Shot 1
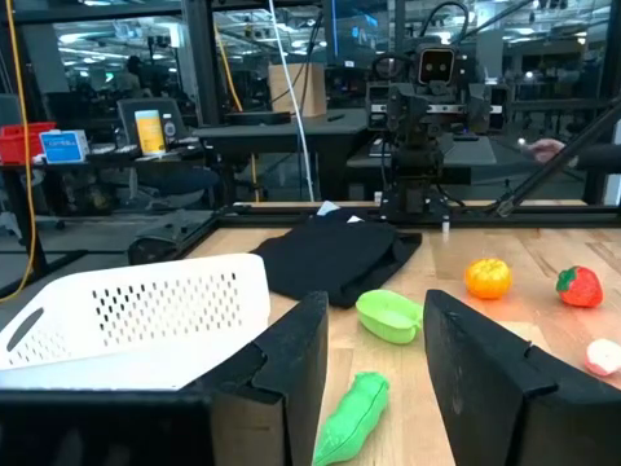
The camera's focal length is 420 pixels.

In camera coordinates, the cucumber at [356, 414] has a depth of 0.29 meters.
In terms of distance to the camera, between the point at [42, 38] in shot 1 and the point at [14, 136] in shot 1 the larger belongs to the point at [42, 38] in shot 1.
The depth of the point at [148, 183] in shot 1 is 3.05 meters.
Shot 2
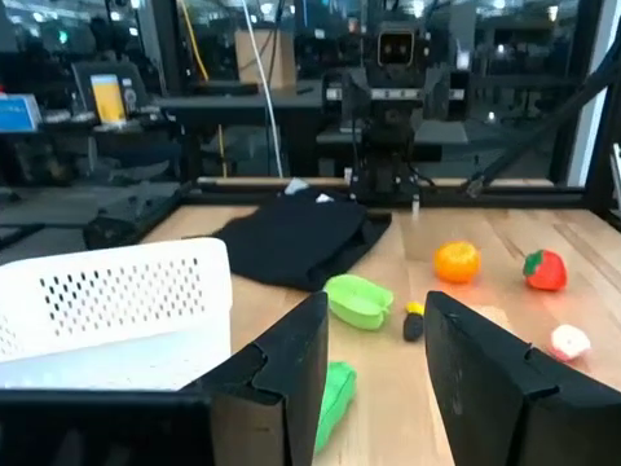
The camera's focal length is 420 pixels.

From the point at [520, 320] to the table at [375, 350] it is 0.16 meters.
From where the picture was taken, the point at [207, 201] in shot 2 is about 0.76 meters away.
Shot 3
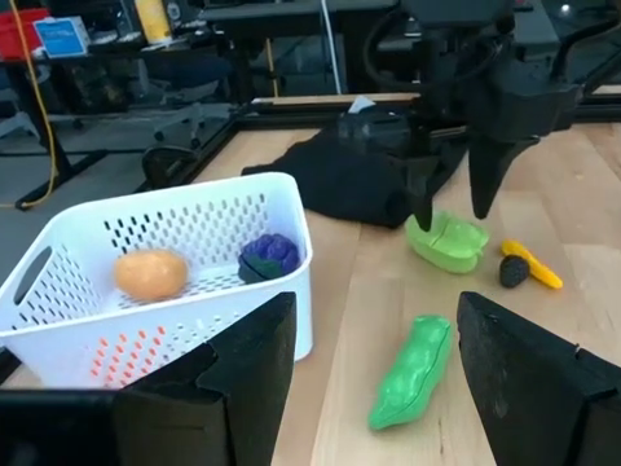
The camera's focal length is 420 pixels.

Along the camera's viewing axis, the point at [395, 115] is 0.28 meters out.
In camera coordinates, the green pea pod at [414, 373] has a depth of 0.24 meters.
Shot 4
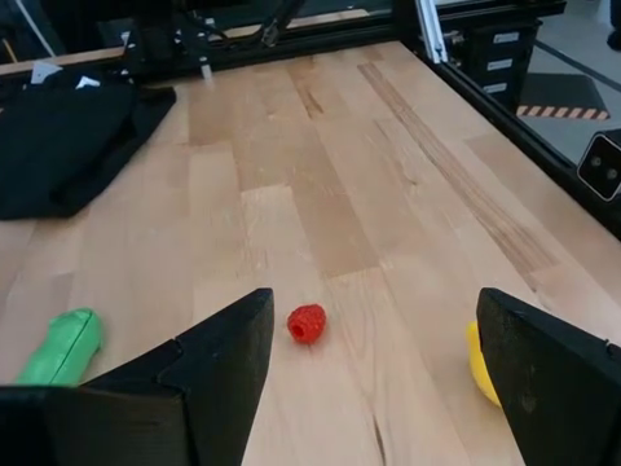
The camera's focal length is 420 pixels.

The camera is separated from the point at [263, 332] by 0.10 meters.
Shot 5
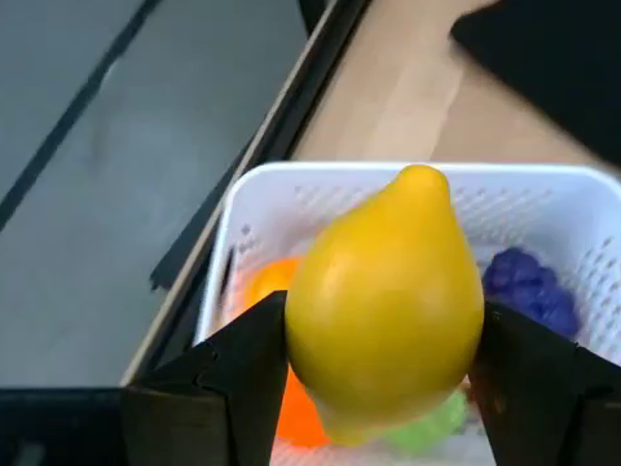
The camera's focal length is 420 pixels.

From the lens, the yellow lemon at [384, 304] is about 0.07 meters away.
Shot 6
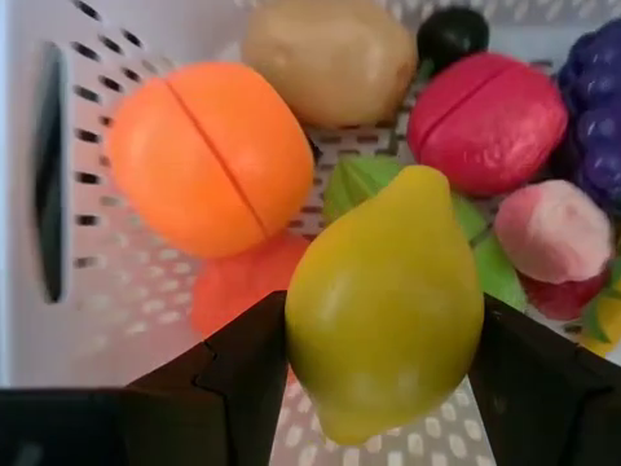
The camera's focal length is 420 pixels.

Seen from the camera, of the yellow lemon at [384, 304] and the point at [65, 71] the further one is the point at [65, 71].
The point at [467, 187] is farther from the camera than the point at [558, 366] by 0.05 meters.
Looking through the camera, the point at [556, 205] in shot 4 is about 0.35 meters away.
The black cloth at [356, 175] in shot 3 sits 0.49 meters from the camera.
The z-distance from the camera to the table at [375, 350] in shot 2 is 0.38 meters.
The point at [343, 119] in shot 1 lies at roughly 1.21 meters from the camera.
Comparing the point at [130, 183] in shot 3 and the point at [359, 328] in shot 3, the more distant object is the point at [130, 183] in shot 3.
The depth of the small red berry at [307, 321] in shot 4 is 0.27 meters.
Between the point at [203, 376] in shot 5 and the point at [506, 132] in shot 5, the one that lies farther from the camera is the point at [506, 132] in shot 5.
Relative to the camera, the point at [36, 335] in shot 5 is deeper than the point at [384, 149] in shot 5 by 0.83 meters.
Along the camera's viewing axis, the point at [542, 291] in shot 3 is 0.32 meters out.
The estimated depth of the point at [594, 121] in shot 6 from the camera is 0.11 meters.
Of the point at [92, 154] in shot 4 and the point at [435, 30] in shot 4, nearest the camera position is the point at [92, 154] in shot 4.
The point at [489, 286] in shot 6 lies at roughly 0.10 meters from the camera.
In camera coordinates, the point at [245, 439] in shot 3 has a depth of 0.07 meters.
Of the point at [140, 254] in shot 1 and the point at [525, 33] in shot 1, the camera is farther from the point at [525, 33] in shot 1.
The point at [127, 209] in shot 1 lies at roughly 3.70 meters from the camera.
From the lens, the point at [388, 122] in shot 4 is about 0.47 meters away.
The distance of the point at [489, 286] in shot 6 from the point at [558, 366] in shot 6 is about 0.04 meters.
